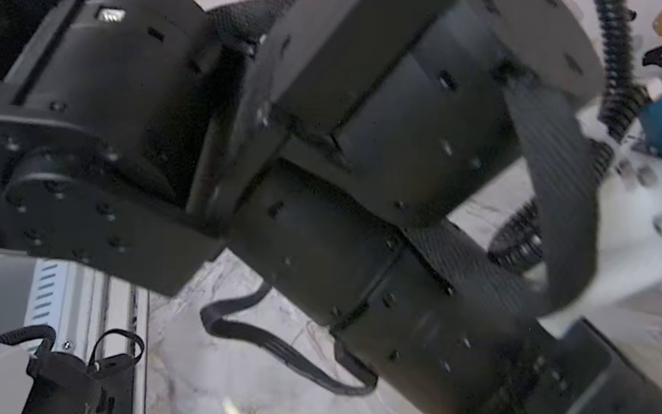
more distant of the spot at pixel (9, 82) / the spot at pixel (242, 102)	the spot at pixel (242, 102)
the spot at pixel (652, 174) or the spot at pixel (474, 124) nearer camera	the spot at pixel (474, 124)
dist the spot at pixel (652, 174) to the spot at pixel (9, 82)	20.1cm
